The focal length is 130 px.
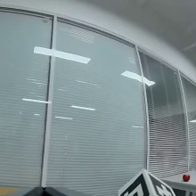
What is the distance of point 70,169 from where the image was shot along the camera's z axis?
943 mm

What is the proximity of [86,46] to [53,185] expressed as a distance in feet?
4.445

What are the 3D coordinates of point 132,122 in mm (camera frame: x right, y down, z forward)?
(363, 245, 1465)

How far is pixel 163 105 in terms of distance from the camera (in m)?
1.933

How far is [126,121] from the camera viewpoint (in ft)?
4.644

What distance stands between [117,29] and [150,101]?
1.012 metres

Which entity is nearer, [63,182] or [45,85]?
[63,182]

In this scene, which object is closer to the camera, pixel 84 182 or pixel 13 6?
pixel 84 182

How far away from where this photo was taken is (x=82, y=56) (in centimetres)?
136.0

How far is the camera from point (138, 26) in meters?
2.270

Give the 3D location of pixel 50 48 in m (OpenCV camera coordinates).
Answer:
(-0.411, -0.475, 1.193)

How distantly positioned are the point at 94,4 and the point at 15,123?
1914mm

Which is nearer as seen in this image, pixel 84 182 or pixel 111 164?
pixel 84 182

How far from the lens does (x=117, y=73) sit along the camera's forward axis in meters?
1.557

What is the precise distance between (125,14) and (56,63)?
166.7 cm

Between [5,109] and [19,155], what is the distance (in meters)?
0.354

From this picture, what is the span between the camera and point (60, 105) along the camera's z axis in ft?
3.463

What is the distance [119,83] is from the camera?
5.017 ft

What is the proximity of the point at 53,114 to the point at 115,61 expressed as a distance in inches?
38.04

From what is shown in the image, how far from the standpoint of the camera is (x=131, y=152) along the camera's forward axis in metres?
1.350

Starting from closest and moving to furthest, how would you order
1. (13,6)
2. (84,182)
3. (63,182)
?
(63,182) < (84,182) < (13,6)

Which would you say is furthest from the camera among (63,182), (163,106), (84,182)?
(163,106)

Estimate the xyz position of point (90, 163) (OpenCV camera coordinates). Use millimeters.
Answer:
(-36, 537, 1055)
